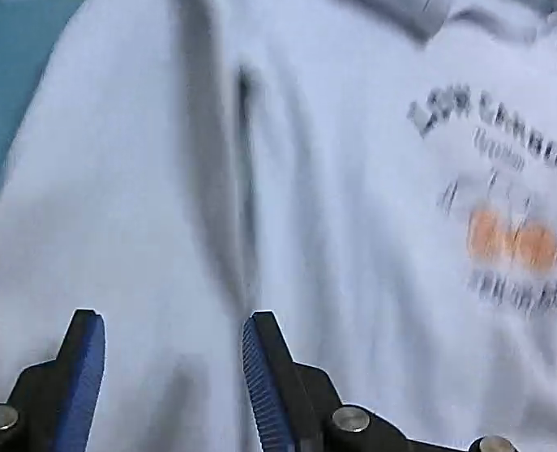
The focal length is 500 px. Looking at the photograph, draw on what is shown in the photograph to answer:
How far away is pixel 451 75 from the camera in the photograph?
0.23 metres

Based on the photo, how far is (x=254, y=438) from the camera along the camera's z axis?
0.459 ft

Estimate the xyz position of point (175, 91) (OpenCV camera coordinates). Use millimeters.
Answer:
(-34, -46, 161)

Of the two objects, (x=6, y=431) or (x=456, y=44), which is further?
(x=456, y=44)

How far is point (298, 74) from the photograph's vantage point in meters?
0.18

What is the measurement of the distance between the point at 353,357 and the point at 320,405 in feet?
0.23

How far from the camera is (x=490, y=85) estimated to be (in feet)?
0.79

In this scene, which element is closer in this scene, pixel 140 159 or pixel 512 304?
pixel 140 159

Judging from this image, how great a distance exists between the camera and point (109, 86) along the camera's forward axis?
0.498ft

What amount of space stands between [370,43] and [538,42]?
157mm

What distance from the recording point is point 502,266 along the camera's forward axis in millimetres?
209

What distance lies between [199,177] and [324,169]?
1.83 inches

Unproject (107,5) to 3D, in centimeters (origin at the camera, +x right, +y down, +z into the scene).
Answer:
(-6.0, -8.1, 16.1)

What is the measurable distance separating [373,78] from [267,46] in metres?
0.05

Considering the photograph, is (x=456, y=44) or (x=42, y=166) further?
(x=456, y=44)

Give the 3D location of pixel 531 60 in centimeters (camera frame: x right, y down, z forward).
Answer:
(16.3, -9.6, 27.0)

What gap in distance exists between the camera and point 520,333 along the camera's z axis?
0.638 feet

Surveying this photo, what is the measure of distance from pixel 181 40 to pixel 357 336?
0.392 feet

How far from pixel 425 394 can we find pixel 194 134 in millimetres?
122

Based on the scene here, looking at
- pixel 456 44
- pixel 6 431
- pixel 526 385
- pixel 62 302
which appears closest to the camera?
pixel 6 431

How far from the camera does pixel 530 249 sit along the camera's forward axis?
221 millimetres

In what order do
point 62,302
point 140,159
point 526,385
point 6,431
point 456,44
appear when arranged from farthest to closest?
point 456,44, point 526,385, point 140,159, point 62,302, point 6,431

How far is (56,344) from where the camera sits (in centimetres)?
12.4
